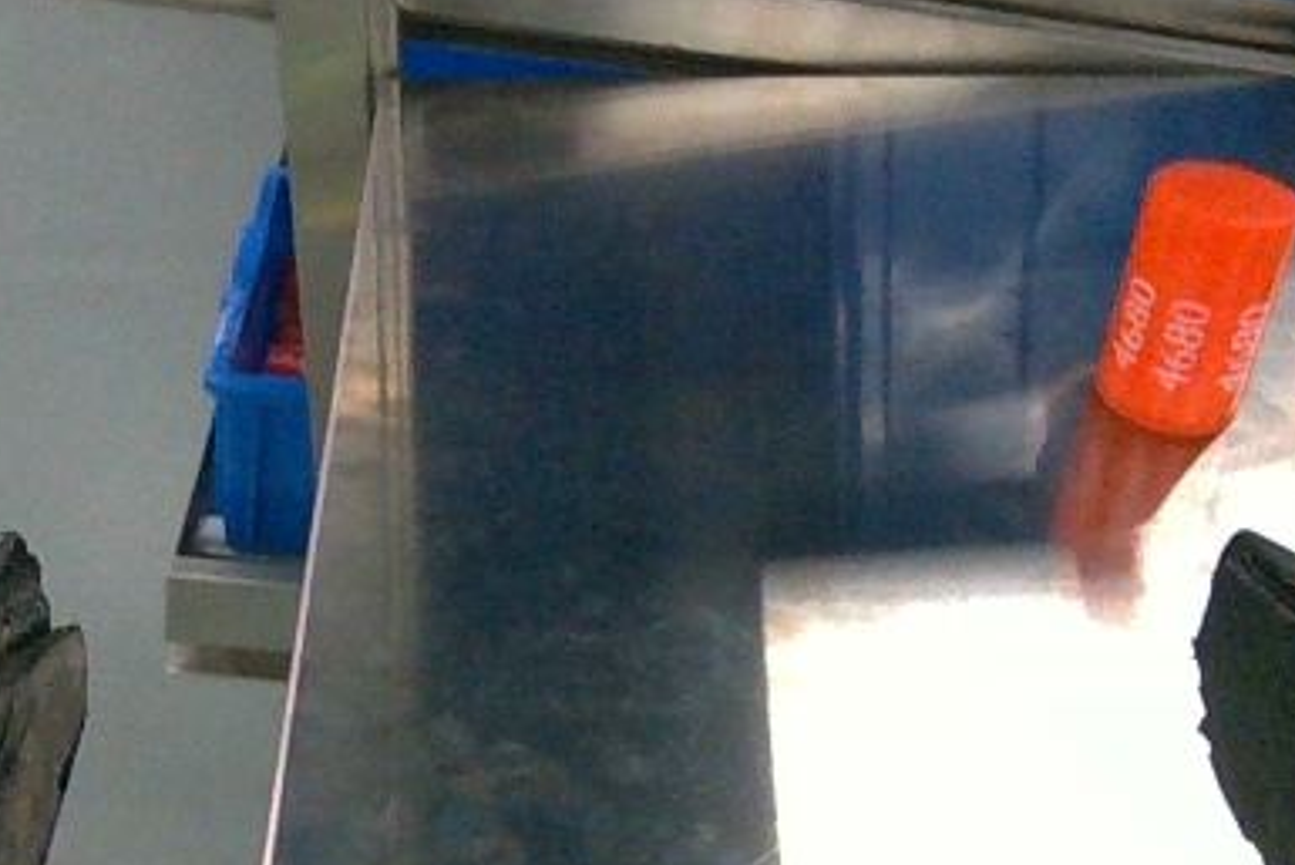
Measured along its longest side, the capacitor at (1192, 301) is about 9 cm.
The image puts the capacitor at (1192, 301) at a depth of 44 cm.
